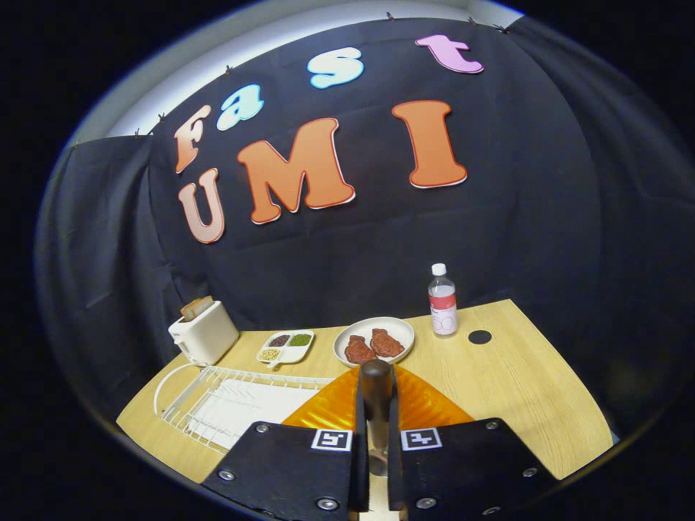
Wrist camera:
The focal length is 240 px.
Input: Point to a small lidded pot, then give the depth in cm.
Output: No small lidded pot in view.
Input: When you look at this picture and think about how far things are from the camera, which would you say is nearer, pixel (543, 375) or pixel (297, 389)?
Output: pixel (543, 375)
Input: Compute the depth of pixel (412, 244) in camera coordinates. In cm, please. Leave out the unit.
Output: 62
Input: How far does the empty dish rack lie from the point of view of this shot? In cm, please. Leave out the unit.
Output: 38
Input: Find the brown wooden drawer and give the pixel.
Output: Not found.
